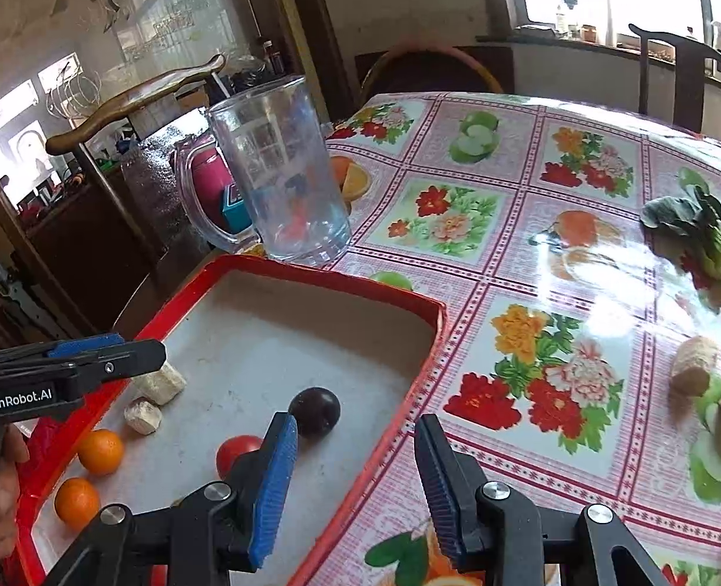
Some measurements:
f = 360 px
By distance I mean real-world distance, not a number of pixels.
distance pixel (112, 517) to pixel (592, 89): 1627mm
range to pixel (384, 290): 218mm
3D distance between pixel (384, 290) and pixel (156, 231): 605mm
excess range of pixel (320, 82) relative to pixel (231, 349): 1324mm
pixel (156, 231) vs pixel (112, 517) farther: Pixel (156, 231)
